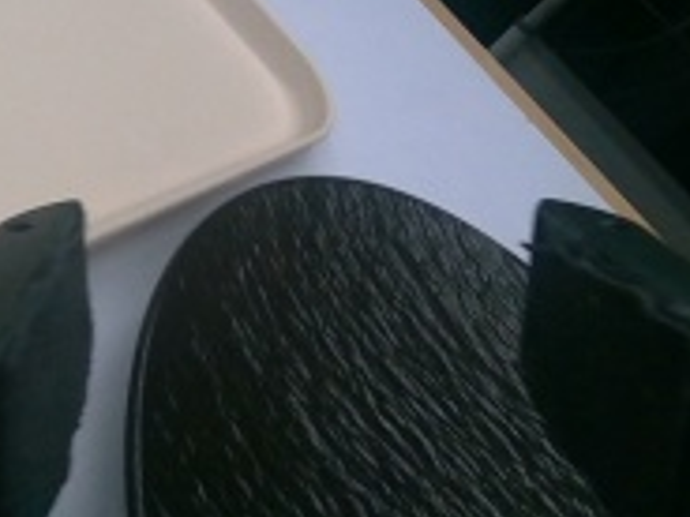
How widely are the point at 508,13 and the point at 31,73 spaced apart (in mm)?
1495

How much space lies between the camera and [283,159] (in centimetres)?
25.6

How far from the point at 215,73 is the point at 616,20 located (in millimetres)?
1391

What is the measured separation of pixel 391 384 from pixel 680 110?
1.443 m

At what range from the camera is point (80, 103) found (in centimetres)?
20.4

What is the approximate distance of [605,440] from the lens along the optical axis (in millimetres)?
91

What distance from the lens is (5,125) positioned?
0.182 metres

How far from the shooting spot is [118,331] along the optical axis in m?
0.179

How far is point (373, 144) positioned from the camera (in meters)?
0.309

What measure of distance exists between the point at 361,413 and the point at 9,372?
0.135 meters

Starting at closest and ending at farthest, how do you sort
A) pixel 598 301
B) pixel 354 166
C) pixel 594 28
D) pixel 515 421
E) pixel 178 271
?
pixel 598 301
pixel 178 271
pixel 515 421
pixel 354 166
pixel 594 28

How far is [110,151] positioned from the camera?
201 millimetres

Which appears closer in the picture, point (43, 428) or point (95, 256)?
point (43, 428)

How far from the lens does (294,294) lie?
0.200 metres

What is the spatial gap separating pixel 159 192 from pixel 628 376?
143 mm

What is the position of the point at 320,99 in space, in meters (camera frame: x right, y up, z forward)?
(-0.009, 0.054, 0.274)

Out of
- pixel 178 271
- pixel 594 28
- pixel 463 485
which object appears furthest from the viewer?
pixel 594 28

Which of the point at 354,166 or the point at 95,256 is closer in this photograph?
the point at 95,256

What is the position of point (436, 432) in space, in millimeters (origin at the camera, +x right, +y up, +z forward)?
(22, -43, 210)

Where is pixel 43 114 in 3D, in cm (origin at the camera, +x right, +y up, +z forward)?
(-7.5, 3.6, 19.2)

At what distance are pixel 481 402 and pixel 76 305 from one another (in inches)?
6.19

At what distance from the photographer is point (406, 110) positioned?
1.145 feet

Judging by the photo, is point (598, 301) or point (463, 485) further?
point (463, 485)
